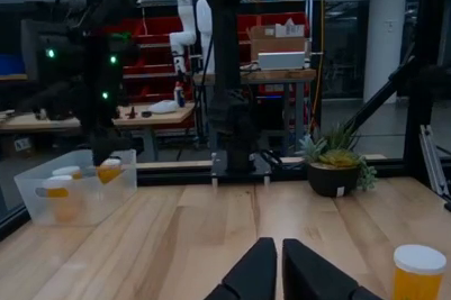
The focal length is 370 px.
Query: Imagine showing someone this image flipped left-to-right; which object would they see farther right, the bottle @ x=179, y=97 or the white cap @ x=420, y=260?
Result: the bottle
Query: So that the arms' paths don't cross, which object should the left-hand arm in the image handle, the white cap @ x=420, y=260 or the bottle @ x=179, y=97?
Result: the bottle
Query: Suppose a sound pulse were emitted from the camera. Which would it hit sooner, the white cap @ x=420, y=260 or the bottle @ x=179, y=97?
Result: the white cap
